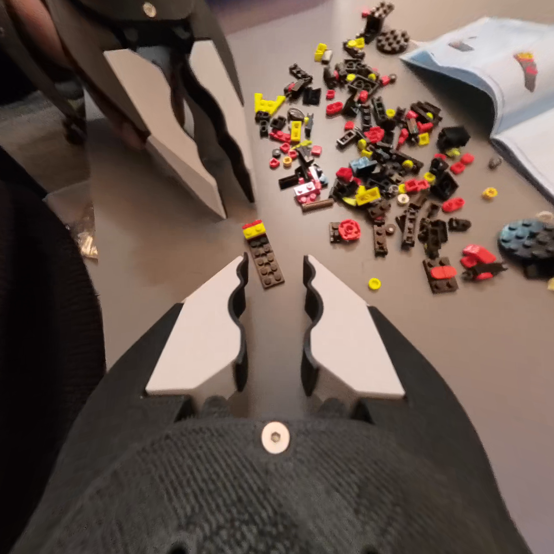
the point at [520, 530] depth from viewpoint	12.1 cm
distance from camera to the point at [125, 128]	14.7 cm
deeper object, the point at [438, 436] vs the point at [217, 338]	the point at [217, 338]
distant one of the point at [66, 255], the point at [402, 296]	the point at [66, 255]
